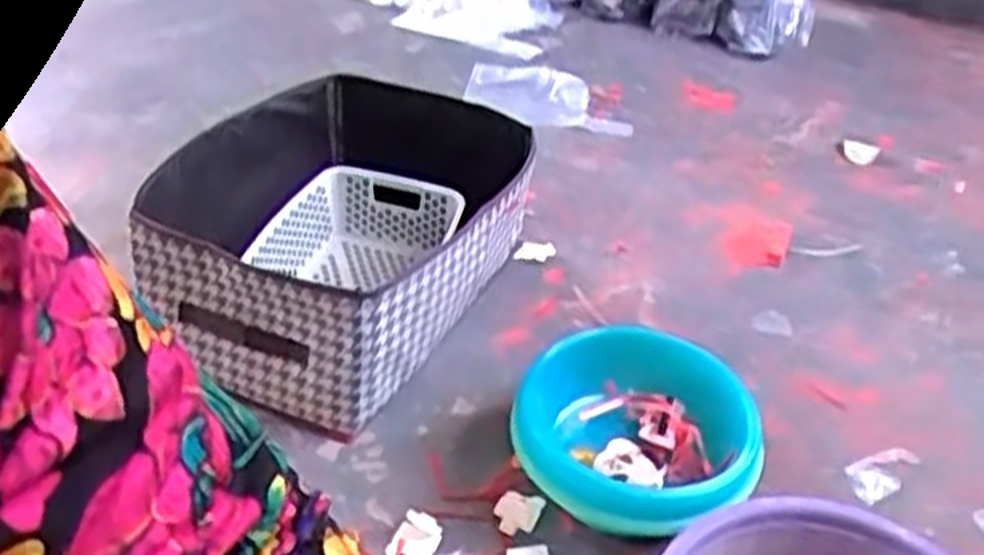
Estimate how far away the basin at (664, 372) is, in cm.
102.3
